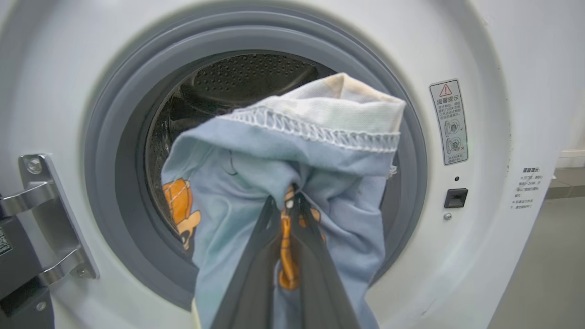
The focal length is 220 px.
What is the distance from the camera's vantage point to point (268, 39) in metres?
0.168

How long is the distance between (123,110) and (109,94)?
1.4cm

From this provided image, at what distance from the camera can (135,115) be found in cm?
19.2

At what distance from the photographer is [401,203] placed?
22.9 centimetres

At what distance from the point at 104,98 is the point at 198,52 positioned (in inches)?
3.32

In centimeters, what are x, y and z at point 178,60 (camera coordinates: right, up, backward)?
(-8.5, 7.4, -16.8)

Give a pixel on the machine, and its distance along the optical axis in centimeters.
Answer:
(479,55), 17.7 centimeters

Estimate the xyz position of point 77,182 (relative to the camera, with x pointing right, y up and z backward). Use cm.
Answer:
(-19.3, -2.1, -19.5)

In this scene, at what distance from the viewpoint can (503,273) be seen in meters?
0.254

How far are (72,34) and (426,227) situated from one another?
36.2cm

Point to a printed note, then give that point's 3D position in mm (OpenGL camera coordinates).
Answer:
[527, 188], at (236, -30, -215)

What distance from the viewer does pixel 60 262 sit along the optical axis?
0.653 feet

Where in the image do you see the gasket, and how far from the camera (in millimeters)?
(105,151), 188 millimeters

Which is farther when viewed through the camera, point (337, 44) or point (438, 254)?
point (438, 254)

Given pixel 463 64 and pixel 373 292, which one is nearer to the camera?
pixel 463 64

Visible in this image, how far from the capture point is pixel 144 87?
0.567 feet

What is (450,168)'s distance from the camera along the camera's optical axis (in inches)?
8.68

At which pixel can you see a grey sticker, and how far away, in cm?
(449, 121), 20.4 cm

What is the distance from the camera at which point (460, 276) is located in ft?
0.823

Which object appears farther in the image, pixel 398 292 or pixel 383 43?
pixel 398 292

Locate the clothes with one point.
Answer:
[283, 155]

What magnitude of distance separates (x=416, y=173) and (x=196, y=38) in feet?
0.728
